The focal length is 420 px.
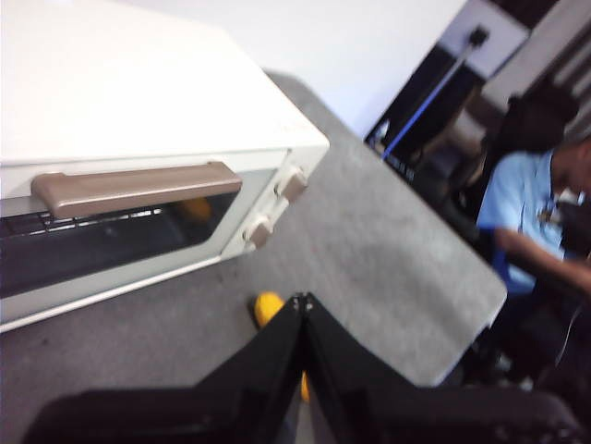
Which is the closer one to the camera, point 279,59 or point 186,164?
point 186,164

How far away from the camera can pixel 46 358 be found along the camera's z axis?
1.137 ft

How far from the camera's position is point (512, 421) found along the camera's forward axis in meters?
0.051

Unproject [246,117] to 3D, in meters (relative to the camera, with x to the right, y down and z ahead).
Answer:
(-0.049, -0.092, 0.366)

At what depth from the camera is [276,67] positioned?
1.062m

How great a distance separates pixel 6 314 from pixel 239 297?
0.238 m

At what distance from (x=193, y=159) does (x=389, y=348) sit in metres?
0.403

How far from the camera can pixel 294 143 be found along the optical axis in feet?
1.250

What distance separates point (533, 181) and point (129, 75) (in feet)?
4.613

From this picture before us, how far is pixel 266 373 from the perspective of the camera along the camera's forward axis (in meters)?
0.083

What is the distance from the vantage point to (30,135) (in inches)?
8.87

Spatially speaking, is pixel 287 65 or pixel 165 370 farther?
pixel 287 65

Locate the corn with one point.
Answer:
(269, 306)

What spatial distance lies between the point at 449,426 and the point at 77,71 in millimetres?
315

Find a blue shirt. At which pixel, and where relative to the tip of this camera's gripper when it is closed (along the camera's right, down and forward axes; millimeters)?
(522,208), offset (729, -76, 1277)

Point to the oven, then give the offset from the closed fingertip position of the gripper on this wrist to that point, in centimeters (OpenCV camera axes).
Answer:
(139, 111), offset (-11.3, -10.6, 16.7)

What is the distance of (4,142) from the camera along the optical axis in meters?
0.213

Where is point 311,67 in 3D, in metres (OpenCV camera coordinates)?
(0.025, -0.423, 1.151)

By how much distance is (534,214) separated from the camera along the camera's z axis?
1403 millimetres

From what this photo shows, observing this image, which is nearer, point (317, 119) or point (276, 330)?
point (276, 330)
